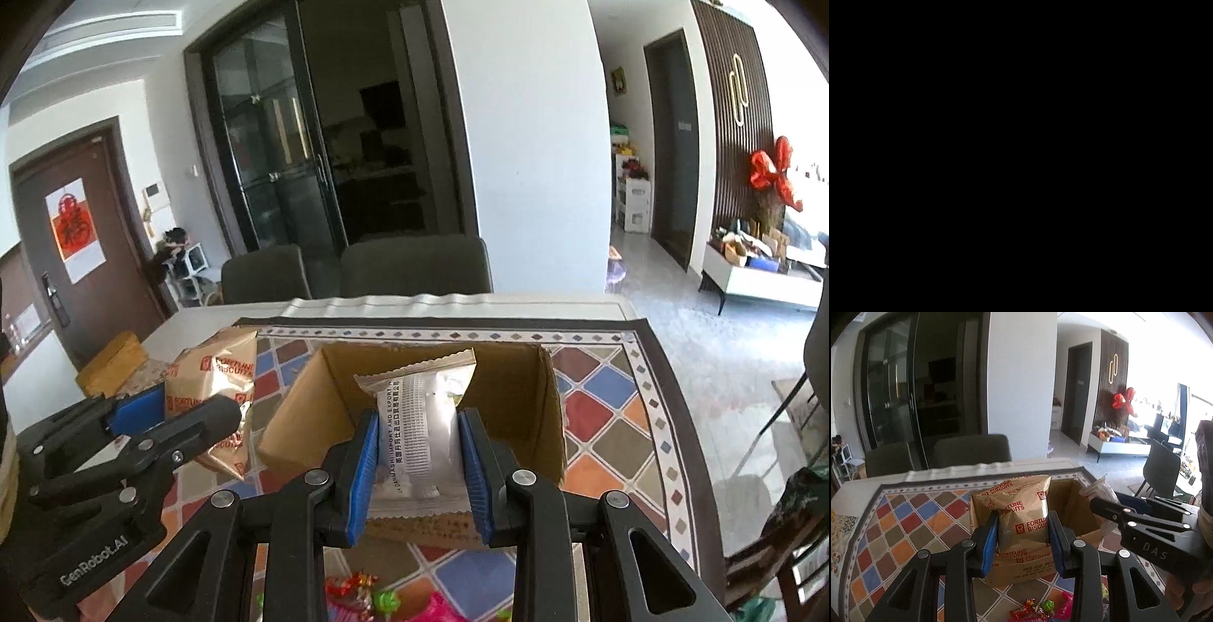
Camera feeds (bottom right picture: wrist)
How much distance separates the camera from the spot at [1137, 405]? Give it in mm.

2185

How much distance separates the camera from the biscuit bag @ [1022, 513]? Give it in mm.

104

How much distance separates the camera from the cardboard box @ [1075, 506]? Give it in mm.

340

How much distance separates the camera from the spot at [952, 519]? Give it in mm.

394

